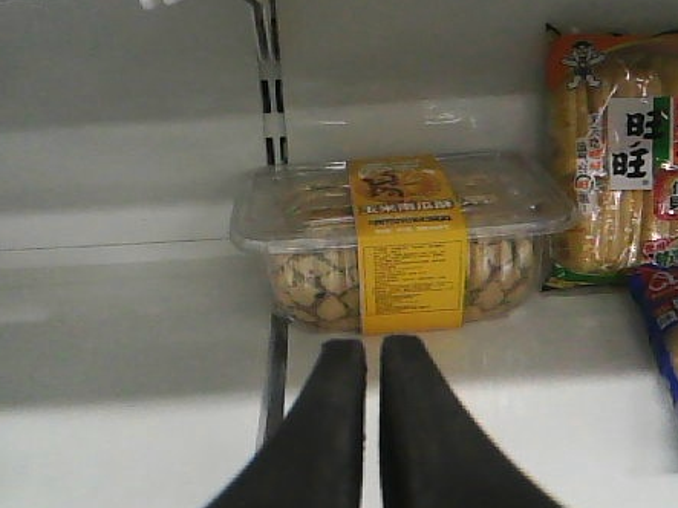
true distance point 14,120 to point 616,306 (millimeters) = 485
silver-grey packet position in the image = Not in view
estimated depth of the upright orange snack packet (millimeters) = 558
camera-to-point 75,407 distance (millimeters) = 491
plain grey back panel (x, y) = 61,75
